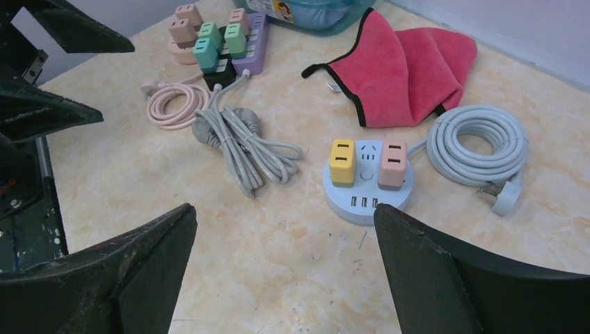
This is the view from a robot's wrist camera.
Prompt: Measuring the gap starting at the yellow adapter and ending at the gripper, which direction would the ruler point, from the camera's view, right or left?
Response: left

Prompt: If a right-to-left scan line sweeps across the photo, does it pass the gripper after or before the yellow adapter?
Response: after

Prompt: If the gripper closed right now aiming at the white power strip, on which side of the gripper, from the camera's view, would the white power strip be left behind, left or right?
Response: right

